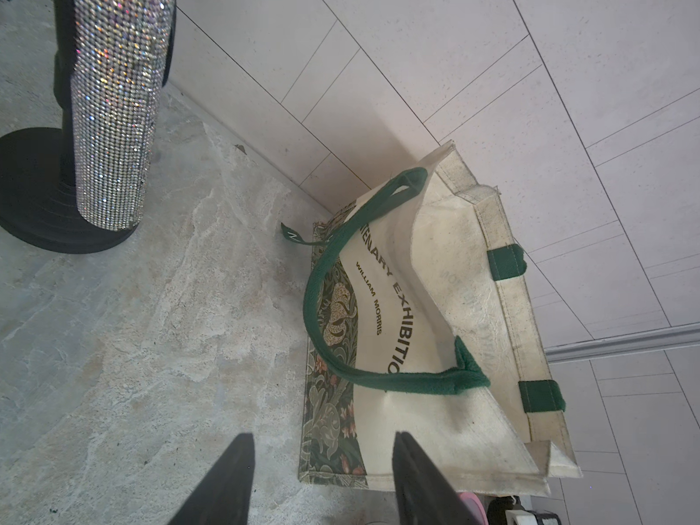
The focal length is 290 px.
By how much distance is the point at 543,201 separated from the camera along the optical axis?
0.505 metres

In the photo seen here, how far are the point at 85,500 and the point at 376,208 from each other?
318 mm

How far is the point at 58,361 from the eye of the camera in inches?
8.35

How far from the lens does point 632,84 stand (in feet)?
1.202

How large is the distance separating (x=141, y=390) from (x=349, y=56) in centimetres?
40.6

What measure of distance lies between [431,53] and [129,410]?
1.539 feet

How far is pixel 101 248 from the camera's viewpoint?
0.254 metres

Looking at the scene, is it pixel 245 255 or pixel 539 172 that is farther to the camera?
pixel 539 172

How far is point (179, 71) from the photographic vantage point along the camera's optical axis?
0.384 meters

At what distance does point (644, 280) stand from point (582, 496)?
1.634 ft

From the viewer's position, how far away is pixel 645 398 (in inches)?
27.86

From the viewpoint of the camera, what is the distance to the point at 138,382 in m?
0.242

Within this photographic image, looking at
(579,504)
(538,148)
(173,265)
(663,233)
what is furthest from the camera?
(579,504)

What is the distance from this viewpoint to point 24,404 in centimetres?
19.3

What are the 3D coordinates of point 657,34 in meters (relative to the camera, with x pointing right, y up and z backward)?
(0.321, 0.224, -0.331)

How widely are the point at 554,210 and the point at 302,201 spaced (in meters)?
0.420

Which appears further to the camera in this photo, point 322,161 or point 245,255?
point 322,161

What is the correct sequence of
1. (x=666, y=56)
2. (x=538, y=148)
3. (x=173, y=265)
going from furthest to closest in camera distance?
1. (x=538, y=148)
2. (x=666, y=56)
3. (x=173, y=265)

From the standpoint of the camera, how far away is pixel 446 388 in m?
0.202

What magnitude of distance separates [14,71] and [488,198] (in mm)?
516

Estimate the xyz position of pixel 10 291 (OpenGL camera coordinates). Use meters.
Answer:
(-0.258, -0.020, -0.207)

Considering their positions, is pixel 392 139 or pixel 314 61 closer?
pixel 314 61

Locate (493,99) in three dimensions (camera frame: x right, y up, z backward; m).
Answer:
(0.186, 0.200, -0.398)
